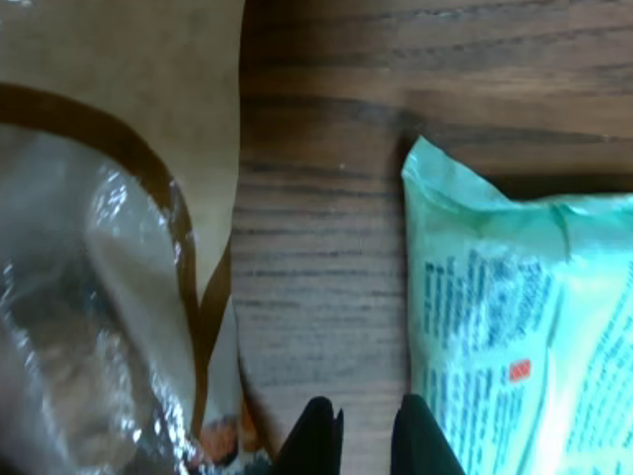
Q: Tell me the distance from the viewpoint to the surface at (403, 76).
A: 4.1 inches
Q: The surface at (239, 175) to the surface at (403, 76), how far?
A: 1.6 inches
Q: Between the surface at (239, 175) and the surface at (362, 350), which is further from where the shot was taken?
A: the surface at (362, 350)
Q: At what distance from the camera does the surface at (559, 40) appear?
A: 4.0 inches
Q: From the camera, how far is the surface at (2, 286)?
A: 4.0 inches
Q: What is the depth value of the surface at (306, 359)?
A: 5.5 inches
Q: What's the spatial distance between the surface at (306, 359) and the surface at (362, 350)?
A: 0.6 inches
